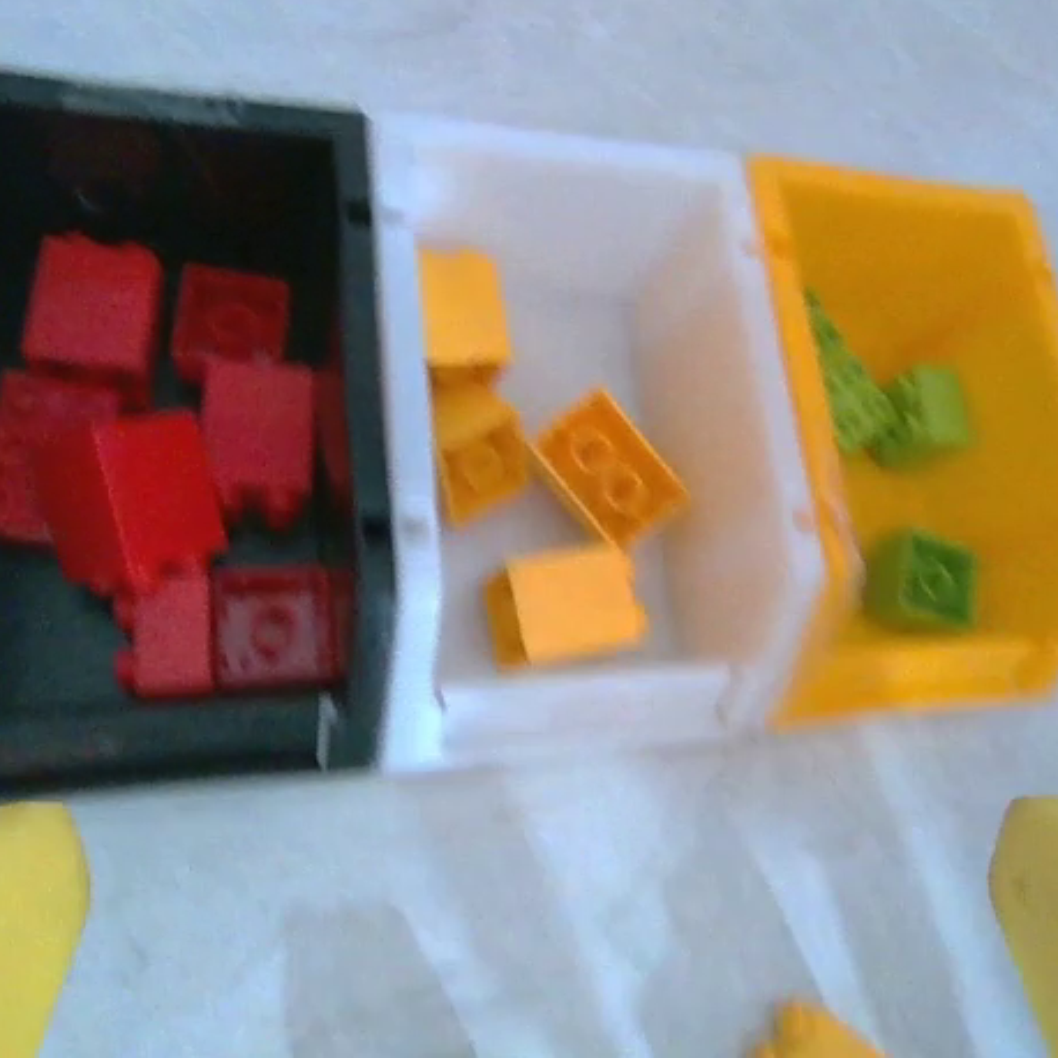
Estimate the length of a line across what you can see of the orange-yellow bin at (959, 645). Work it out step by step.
Actual size ≈ 17.8 cm
Edge pixels: (933, 187), (957, 703)
Size in the image = √((957 - 933)² + (703 - 187)²) = 517 px
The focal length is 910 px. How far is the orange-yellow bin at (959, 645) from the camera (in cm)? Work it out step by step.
Distance = focal length · actual size / size in the image = 910 · 17.8 / 517 = 31.3 cm
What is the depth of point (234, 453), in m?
0.26
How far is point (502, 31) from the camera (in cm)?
38.3
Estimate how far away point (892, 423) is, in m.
0.35
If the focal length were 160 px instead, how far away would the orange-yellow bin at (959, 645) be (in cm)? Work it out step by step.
Distance = focal length · actual size / size in the image = 160 · 17.8 / 517 = 5.5 cm
